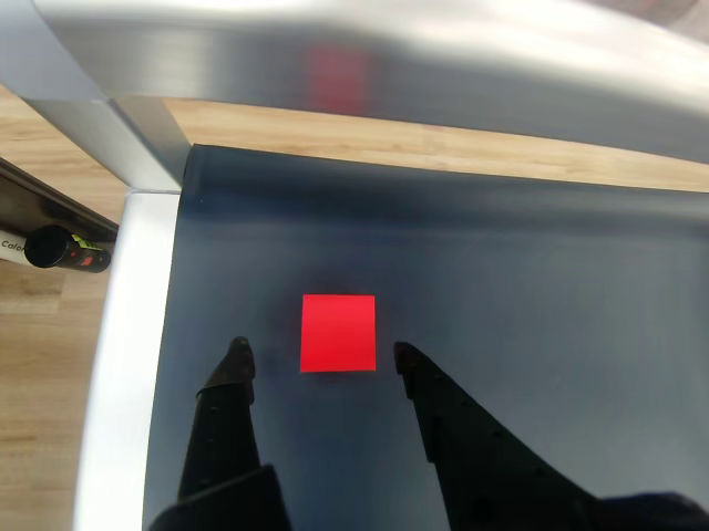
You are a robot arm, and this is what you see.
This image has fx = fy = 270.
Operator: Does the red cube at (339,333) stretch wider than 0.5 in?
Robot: Yes.
